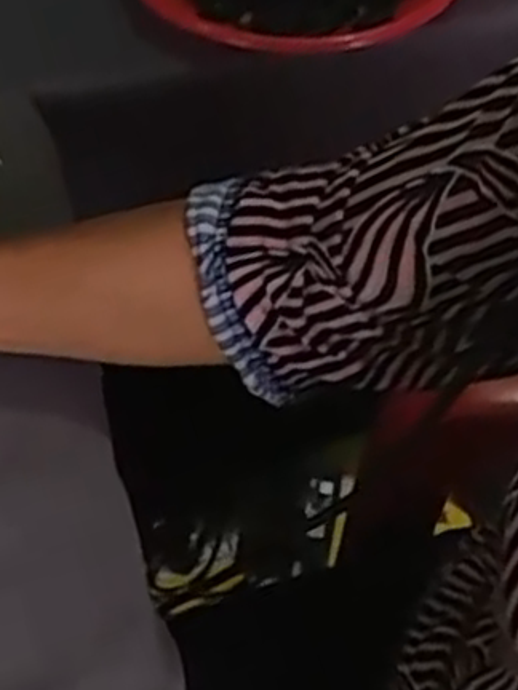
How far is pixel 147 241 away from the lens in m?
0.466

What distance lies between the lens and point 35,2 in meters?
0.755

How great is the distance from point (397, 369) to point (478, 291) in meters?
0.067

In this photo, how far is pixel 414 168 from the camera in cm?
37.9

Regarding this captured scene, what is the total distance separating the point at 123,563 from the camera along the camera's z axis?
45.4cm

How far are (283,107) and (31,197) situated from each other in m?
0.172

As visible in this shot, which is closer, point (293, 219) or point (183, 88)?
point (293, 219)

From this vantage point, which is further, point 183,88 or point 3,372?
point 183,88

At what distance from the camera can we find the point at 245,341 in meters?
0.457

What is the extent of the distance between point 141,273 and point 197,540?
509 mm

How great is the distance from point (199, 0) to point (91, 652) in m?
0.437

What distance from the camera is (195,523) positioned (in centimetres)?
93.2

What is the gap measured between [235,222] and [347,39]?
27.1cm

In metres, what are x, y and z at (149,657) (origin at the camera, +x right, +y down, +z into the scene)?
(-0.043, 0.123, 0.435)

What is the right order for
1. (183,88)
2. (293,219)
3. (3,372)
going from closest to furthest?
(293,219) → (3,372) → (183,88)

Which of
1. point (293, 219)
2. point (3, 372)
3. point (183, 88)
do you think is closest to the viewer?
point (293, 219)

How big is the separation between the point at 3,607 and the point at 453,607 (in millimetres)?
191

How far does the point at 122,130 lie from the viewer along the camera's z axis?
2.200 ft

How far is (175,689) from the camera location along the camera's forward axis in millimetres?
430

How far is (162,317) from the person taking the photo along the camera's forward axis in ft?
1.548

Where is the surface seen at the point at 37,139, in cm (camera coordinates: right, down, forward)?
(-13.3, -12.4, 65.0)

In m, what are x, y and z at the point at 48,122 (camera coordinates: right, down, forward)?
(-0.128, -0.136, 0.657)
